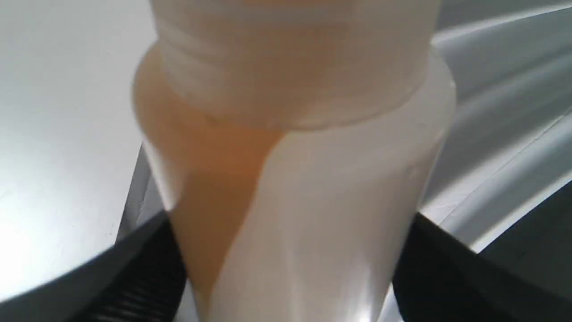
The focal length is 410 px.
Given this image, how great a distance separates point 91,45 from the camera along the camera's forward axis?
33.1 cm

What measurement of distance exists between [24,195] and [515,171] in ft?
2.887

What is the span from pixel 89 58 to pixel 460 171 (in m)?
0.758

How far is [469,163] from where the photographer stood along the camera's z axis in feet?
2.852

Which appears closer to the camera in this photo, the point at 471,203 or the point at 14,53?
the point at 14,53

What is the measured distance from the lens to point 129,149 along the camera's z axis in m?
0.479

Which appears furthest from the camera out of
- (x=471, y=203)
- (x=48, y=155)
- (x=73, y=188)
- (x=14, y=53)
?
(x=471, y=203)

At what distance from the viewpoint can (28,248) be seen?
0.392 metres

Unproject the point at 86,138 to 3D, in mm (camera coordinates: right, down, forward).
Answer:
(-193, 1, 389)

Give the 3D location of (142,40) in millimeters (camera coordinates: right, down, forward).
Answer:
(-142, -93, 393)

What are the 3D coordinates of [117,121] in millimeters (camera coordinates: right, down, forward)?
(-179, -17, 425)

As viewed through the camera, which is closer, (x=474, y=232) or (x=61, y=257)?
(x=61, y=257)

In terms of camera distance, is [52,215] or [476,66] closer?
[52,215]

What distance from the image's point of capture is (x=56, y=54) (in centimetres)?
30.2

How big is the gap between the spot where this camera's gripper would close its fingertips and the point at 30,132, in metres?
0.283

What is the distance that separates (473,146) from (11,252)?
825mm

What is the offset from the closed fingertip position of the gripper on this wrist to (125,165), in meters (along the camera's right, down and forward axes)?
(-0.197, 0.004, 0.370)

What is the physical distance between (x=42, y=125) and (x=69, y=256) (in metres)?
0.220

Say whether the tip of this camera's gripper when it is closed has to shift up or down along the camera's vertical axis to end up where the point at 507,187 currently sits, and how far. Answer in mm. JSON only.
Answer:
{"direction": "down", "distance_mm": 76}

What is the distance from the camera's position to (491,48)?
3.113 feet

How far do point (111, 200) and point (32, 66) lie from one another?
0.832 ft

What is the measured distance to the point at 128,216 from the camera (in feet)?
1.897

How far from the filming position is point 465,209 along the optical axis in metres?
0.889

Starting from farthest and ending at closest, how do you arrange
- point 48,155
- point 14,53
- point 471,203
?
point 471,203, point 48,155, point 14,53

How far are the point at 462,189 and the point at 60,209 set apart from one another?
75.4 cm

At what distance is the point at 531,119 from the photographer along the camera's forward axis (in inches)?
35.11

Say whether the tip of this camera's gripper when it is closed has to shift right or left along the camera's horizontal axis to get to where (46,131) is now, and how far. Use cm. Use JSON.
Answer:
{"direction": "left", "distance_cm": 19.8}
